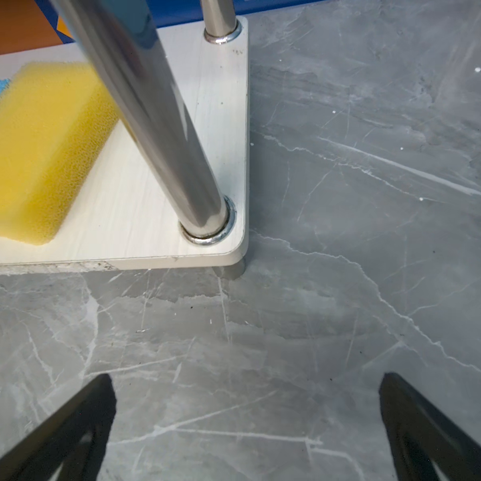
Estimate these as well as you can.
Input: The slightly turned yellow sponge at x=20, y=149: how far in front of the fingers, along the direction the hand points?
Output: The slightly turned yellow sponge at x=20, y=149 is 9.0 centimetres ahead.
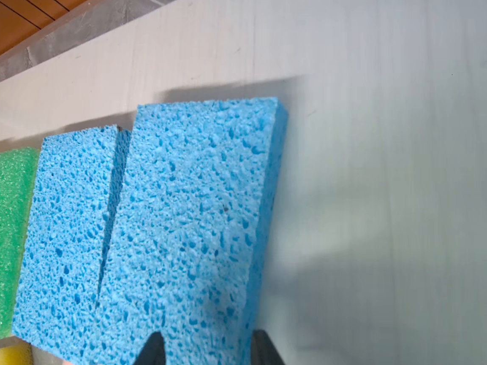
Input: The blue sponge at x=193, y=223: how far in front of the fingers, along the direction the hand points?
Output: The blue sponge at x=193, y=223 is 3.9 centimetres ahead.
